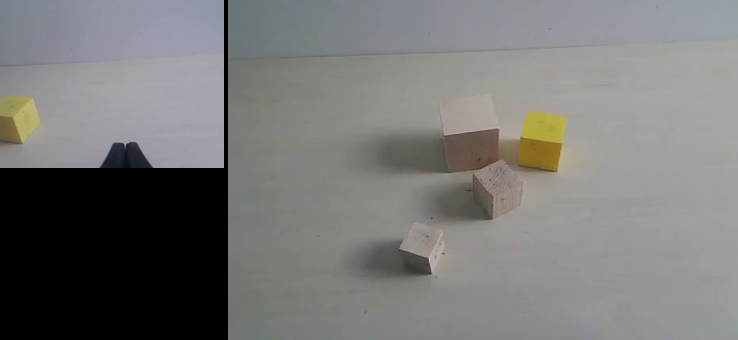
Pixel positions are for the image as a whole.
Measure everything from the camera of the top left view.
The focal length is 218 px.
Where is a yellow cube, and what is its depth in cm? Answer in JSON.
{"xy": [12, 118], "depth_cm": 36.0}
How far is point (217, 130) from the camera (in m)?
0.400
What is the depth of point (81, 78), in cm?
59.5
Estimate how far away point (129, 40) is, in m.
0.660
